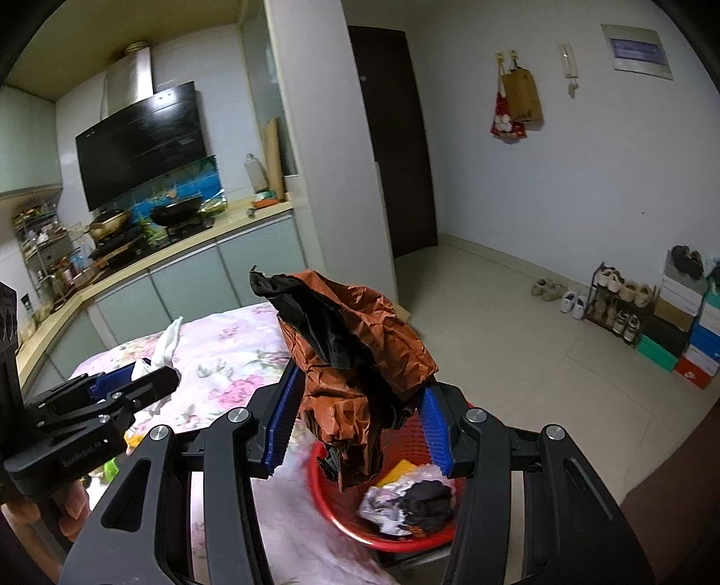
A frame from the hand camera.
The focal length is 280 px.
Relative to the camera, the spot at pixel x=349, y=382 sits at a depth of 9 cm.
The range from the camera to the spot at pixel x=352, y=167 is 100 cm.
A string stretched from the spot at pixel x=295, y=230 to the spot at pixel x=203, y=108 would measure 105 cm.
The spot at pixel x=135, y=222 sits 125 cm from the camera.
When the spot at pixel x=203, y=108 and the spot at pixel x=450, y=119 are compared by distance to the camera, the closer is the spot at pixel x=203, y=108.
The distance from the spot at pixel x=349, y=382 to the spot at pixel x=352, y=167 is 105 cm.
Measured point to point, the spot at pixel x=135, y=222 and the spot at pixel x=450, y=119 are 231 cm apart.
Looking through the camera, the spot at pixel x=312, y=253 is about 120 cm away.
